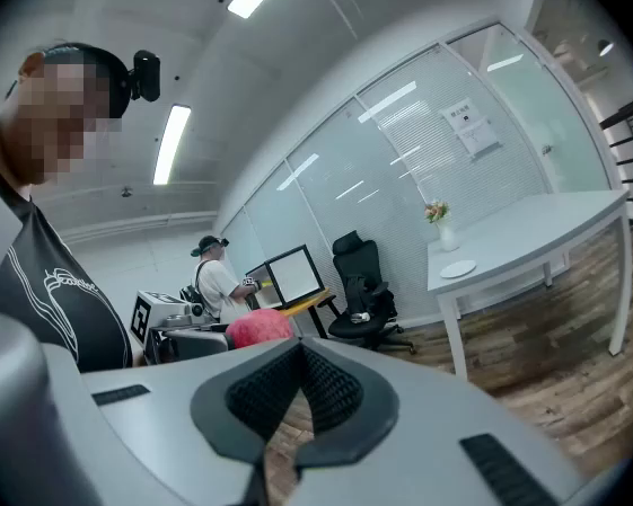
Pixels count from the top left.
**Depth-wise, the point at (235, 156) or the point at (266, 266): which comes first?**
the point at (266, 266)

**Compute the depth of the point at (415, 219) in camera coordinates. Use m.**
1.44 meters

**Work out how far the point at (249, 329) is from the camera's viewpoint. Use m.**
0.15 meters

